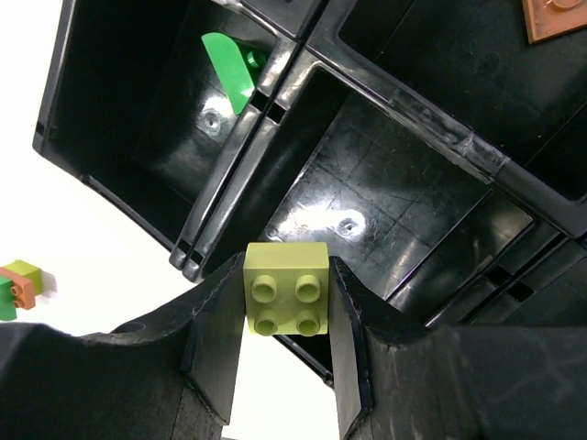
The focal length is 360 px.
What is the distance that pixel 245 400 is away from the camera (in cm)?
32.4

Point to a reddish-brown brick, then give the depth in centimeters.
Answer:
(555,16), 15.7 centimeters

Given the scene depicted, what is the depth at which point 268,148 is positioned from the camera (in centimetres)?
15.7

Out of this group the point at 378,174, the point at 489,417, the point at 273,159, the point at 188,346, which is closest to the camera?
the point at 489,417

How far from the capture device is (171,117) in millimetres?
261

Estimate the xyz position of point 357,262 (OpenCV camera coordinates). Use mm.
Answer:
(38, 30, 241)

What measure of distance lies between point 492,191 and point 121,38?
0.741 feet

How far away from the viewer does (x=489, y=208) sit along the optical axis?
195 millimetres

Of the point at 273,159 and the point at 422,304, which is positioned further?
the point at 422,304

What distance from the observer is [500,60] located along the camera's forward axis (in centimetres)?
17.9

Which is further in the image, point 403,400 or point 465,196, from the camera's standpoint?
point 465,196

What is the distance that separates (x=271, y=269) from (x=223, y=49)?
13.3 centimetres

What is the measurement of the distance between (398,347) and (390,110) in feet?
0.351

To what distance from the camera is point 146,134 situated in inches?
10.73

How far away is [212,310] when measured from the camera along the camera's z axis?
0.291 feet

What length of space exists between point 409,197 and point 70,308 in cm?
36.6

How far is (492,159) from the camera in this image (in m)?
0.122

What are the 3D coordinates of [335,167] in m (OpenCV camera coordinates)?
(0.022, -0.032, 0.228)
